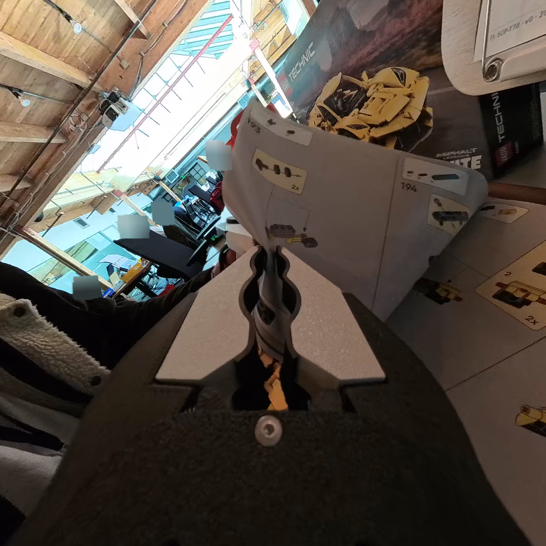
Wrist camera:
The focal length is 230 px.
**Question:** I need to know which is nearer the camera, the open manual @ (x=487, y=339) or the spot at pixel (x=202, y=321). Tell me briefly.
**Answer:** The spot at pixel (x=202, y=321).

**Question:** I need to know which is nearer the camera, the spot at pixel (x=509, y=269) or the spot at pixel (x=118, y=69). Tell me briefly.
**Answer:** The spot at pixel (x=509, y=269).

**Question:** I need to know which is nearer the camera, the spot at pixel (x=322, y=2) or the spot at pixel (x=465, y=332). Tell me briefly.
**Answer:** The spot at pixel (x=465, y=332).

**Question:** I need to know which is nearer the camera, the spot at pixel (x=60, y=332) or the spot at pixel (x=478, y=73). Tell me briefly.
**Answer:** The spot at pixel (x=478, y=73).

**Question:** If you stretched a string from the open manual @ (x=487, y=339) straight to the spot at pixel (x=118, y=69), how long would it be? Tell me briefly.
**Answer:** Approximately 602.7 centimeters.

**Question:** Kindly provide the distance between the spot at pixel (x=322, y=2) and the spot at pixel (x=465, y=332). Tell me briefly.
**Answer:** Close to 40.3 centimeters.

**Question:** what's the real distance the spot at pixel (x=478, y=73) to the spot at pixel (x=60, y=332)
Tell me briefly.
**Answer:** About 56.2 centimeters, straight-line.

